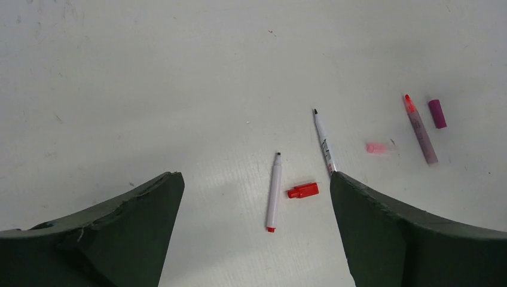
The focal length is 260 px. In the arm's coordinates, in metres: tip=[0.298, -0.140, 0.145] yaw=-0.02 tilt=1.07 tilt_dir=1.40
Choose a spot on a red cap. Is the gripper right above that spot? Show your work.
Red cap: at (305, 191)
Spot straight below the gripper: (223, 183)
Offset right in the picture: about 0.088 m
Offset up in the picture: about -0.007 m
Picture right, in the arm's axes = (cos(yaw), sin(yaw)) = (cos(-0.02), sin(-0.02)) = (1.000, -0.020)
Picture up, in the arm's axes = (-sin(yaw), cos(yaw)) = (0.020, 1.000)
Move = offset right * picture right + offset up * picture up = 0.088 * (1.000, -0.020) + (-0.007) * (0.020, 1.000) = (0.088, -0.009) m
Goal = tip + move = (0.298, -0.140) + (0.088, -0.009) = (0.386, -0.149) m
Distance to move = sqrt(0.088^2 + (-0.009)^2) = 0.088 m
Lined up (within 0.02 m)? 0.088 >= 0.02, so no
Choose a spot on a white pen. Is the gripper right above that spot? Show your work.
White pen: at (277, 165)
Spot straight below the gripper: (223, 183)
Offset right in the picture: about 0.059 m
Offset up in the picture: about 0.020 m
Picture right, in the arm's axes = (cos(yaw), sin(yaw)) = (cos(-0.02), sin(-0.02)) = (1.000, -0.020)
Picture up, in the arm's axes = (-sin(yaw), cos(yaw)) = (0.020, 1.000)
Move = offset right * picture right + offset up * picture up = 0.059 * (1.000, -0.020) + 0.020 * (0.020, 1.000) = (0.059, 0.019) m
Goal = tip + move = (0.298, -0.140) + (0.059, 0.019) = (0.357, -0.121) m
Distance to move = sqrt(0.059^2 + 0.019^2) = 0.062 m
Lined up (within 0.02 m)? 0.062 >= 0.02, so no
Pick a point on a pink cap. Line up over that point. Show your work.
Pink cap: at (435, 109)
Spot straight below the gripper: (223, 183)
Offset right in the picture: about 0.296 m
Offset up in the picture: about 0.107 m
Picture right, in the arm's axes = (cos(yaw), sin(yaw)) = (cos(-0.02), sin(-0.02)) = (1.000, -0.020)
Picture up, in the arm's axes = (-sin(yaw), cos(yaw)) = (0.020, 1.000)
Move = offset right * picture right + offset up * picture up = 0.296 * (1.000, -0.020) + 0.107 * (0.020, 1.000) = (0.298, 0.101) m
Goal = tip + move = (0.298, -0.140) + (0.298, 0.101) = (0.596, -0.039) m
Distance to move = sqrt(0.298^2 + 0.101^2) = 0.315 m
Lined up already (within 0.02 m)? 0.315 >= 0.02, so no
